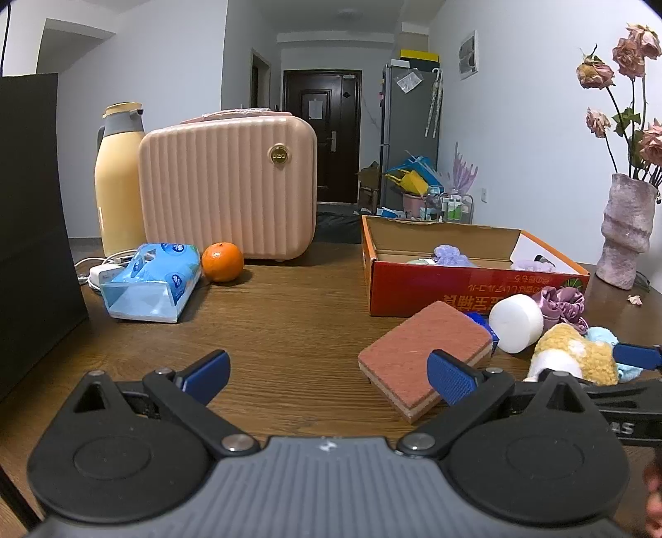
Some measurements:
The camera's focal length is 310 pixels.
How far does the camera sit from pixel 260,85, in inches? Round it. Approximately 137 in.
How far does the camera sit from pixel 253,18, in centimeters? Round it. Pixel 253,18 sits about 249 cm away.
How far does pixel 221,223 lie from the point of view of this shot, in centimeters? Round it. The depth is 47 cm.
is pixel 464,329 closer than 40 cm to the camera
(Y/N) Y
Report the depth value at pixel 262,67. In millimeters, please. Maybe 3316 mm.
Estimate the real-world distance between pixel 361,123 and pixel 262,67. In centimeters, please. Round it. It comes to 173 cm.
